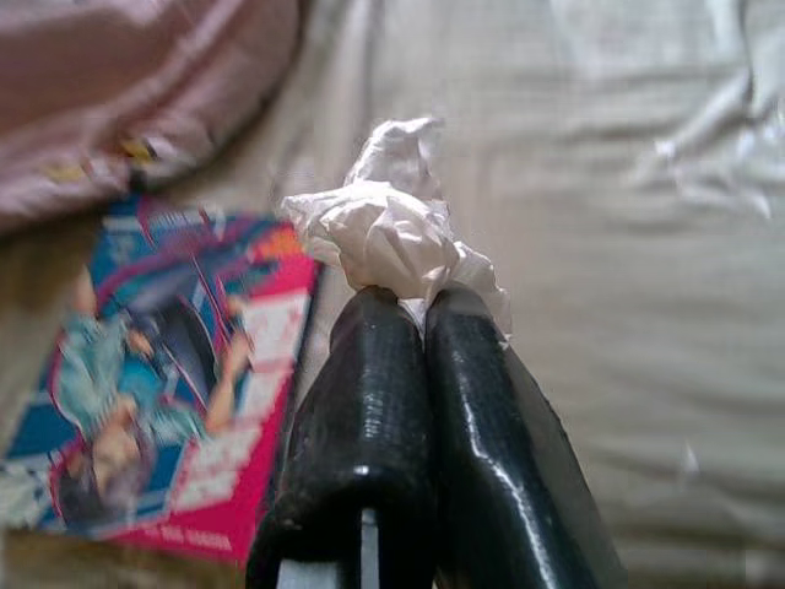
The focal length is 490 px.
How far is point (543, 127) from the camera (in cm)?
38.3
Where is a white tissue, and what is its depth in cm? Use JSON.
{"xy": [380, 227], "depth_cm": 9.1}
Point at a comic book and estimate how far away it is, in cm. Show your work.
Pixel: (145, 442)
Opposite edges: (120, 541), (195, 210)
Apparent span = √((195 - 120)² + (541 - 210)²) = 339 px
True span ≈ 20.5 cm
Depth = focal length · true span / apparent span = 490 · 20.5 / 339 = 29.6 cm
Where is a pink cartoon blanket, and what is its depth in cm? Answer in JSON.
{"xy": [115, 86], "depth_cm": 34.7}
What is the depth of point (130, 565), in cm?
26.8
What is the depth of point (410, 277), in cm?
8.9
